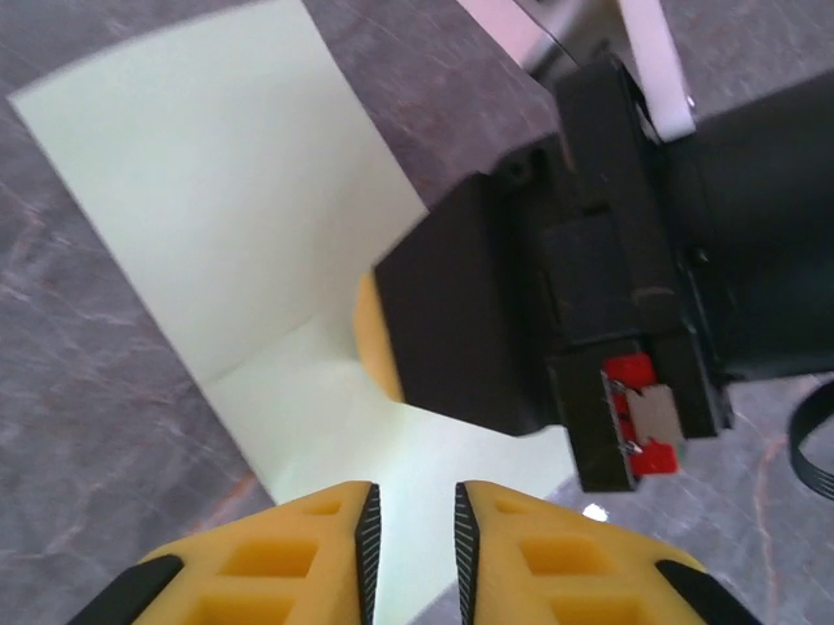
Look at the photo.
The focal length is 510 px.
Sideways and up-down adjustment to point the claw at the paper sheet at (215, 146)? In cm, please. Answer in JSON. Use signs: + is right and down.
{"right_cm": -6.5, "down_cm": -4.9}

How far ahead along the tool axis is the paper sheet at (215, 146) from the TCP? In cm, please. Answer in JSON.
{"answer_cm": 9.9}

